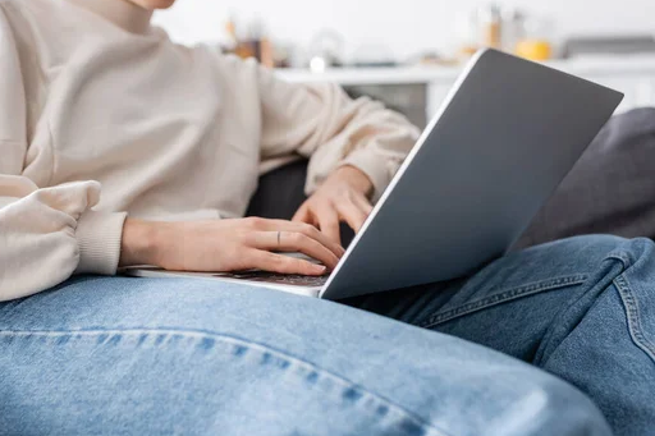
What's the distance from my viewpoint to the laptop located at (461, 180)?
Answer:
1027 mm
